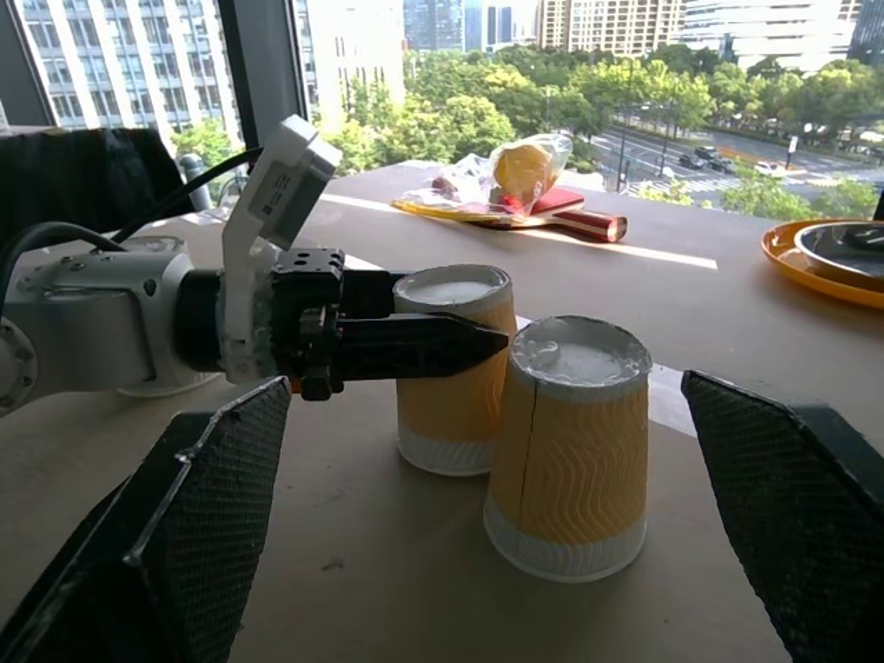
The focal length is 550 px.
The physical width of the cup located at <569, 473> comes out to 5.8 cm.
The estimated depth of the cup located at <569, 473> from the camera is 20.0 cm.
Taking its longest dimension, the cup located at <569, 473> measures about 10.4 cm.
